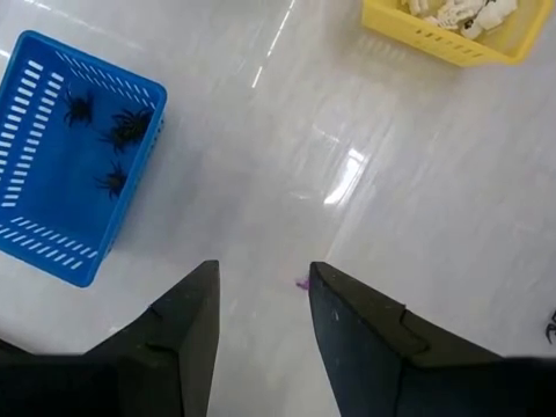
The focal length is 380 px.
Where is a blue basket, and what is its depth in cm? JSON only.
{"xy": [46, 192], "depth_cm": 31.6}
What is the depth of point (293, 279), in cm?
31.0
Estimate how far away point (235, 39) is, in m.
0.301
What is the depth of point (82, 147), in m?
0.311
